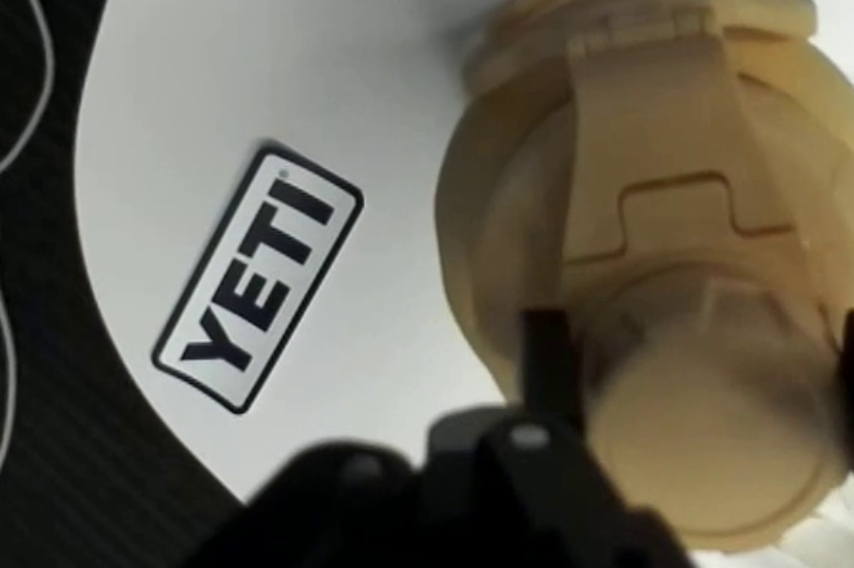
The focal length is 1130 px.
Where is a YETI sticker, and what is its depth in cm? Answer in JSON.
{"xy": [292, 212], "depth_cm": 42.0}
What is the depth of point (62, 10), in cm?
116.5
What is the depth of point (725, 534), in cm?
16.1
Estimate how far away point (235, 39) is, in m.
0.40
